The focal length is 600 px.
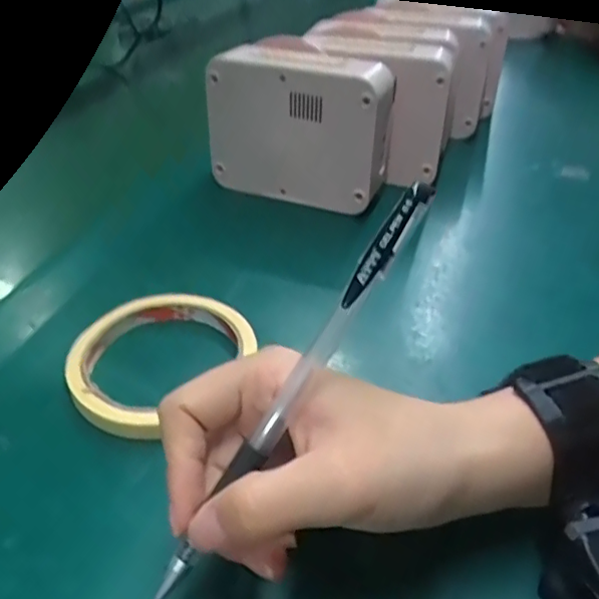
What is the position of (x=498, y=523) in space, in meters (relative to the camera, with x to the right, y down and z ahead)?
(0.072, 0.081, 0.215)

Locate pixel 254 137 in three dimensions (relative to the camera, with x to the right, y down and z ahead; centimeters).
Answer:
(-3.3, -11.7, 43.2)

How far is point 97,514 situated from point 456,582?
0.460 ft

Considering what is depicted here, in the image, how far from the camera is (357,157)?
0.407 metres

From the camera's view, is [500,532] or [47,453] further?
[47,453]

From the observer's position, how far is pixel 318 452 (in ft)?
0.590

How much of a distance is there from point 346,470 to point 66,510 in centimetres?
13.3

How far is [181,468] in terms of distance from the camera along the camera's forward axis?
19.3 cm

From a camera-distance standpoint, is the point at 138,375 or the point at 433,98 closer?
the point at 138,375

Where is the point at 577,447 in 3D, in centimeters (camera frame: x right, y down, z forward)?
(9.7, 5.2, 20.9)

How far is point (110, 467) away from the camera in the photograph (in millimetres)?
255

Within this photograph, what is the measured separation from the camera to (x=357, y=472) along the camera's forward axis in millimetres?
171

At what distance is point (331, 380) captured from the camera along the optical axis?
20.1 cm

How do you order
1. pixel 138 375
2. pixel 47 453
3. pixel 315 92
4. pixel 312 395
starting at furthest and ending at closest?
pixel 315 92
pixel 138 375
pixel 47 453
pixel 312 395

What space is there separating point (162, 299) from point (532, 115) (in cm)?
60.2

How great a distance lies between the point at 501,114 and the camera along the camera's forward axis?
84.4 cm

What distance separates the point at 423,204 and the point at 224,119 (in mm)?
278

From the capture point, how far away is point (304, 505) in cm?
16.7

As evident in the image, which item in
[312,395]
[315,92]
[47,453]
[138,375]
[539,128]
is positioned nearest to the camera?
[312,395]

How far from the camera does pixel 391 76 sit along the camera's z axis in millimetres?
412

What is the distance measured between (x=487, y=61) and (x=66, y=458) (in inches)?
18.29

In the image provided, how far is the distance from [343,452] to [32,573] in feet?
0.426

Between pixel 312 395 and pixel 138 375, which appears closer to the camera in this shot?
pixel 312 395
